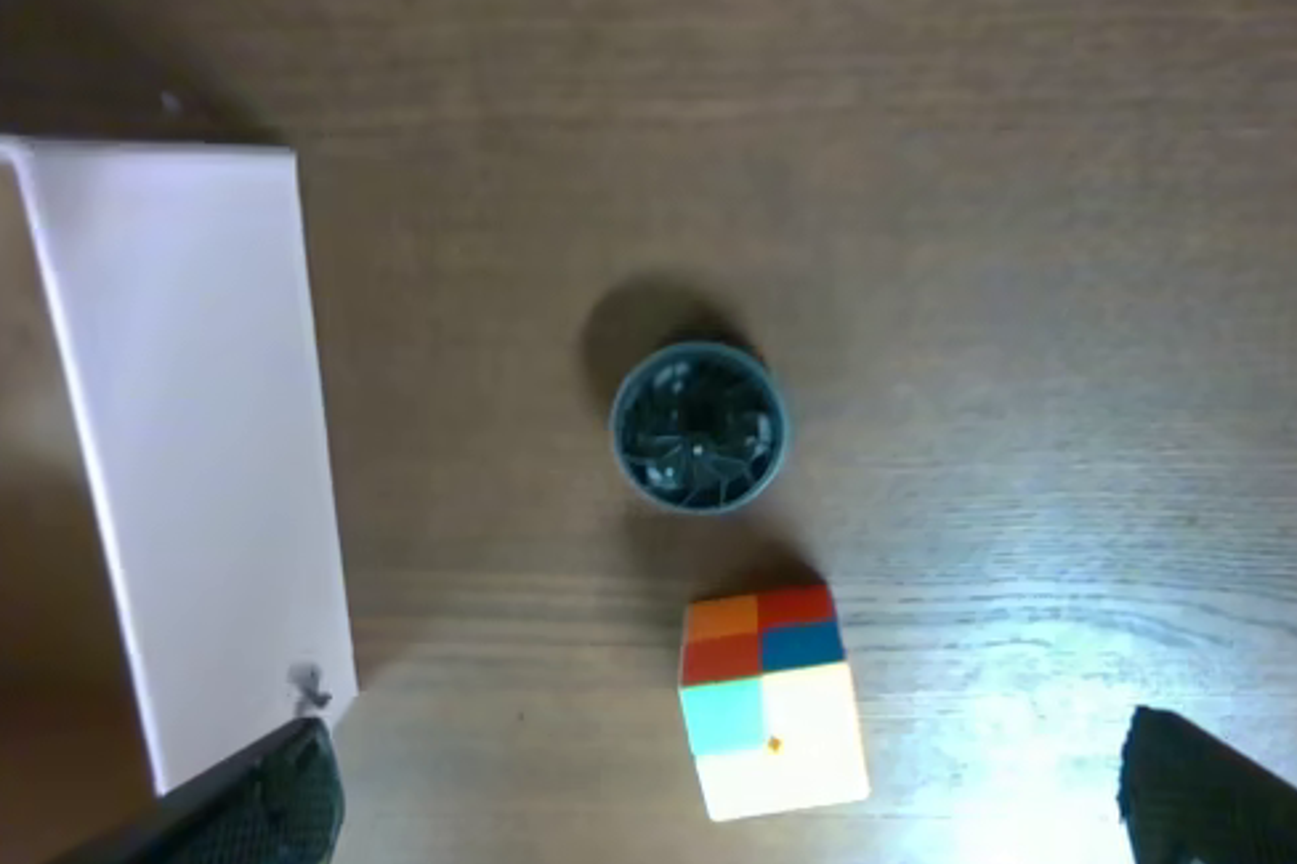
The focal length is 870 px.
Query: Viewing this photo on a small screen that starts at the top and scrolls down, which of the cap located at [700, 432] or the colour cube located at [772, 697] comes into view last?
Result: the colour cube
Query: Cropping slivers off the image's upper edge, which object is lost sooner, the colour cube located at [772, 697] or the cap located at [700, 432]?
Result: the cap
